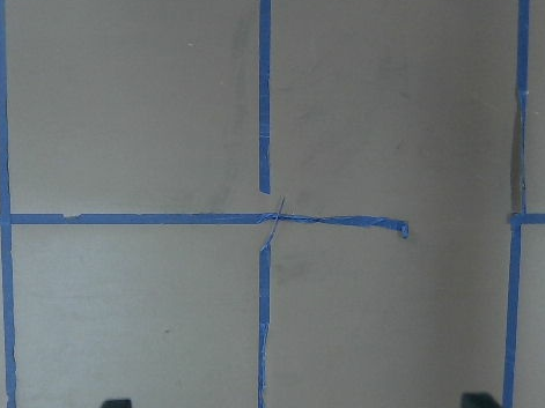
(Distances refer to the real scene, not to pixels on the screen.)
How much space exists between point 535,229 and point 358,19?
0.843 ft

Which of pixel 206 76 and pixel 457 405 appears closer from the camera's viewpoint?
pixel 206 76

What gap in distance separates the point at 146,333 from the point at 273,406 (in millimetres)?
142

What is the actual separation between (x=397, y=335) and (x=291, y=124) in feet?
0.741

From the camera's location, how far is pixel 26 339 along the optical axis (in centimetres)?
50.5

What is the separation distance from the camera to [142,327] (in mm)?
508

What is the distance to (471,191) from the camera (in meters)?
0.509

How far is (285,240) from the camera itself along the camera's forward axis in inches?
19.94

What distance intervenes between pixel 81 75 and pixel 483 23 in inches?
14.52

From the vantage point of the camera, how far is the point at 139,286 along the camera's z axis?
0.505 m

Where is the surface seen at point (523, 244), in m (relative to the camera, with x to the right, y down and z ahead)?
(0.237, 0.038, 0.515)

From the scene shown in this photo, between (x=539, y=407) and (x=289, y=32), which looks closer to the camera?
(x=289, y=32)

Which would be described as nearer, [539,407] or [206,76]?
[206,76]

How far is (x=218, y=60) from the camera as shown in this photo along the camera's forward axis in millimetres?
492

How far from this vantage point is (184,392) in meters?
0.514

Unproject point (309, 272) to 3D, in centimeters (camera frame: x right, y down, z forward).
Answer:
(3.5, 6.5, 50.9)

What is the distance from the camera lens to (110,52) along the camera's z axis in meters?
0.488

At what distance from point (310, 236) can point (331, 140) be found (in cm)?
9.1

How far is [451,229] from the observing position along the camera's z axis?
51.1 cm

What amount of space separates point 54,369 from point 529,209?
1.564 feet

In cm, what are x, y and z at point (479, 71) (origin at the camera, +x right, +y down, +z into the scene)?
(18.9, -12.2, 50.1)
